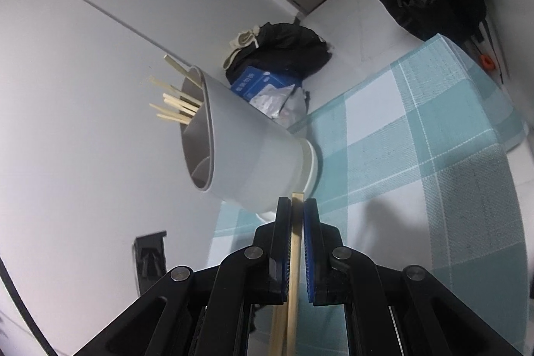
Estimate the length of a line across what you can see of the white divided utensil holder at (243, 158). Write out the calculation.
Real size ~ 9.8 cm
Edge pixels: (208, 193), (261, 113)
Apparent size = sqrt((261 - 208)**2 + (193 - 113)**2) = 96 px
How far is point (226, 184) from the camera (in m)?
0.219
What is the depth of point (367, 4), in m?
1.383
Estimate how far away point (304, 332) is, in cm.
16.3
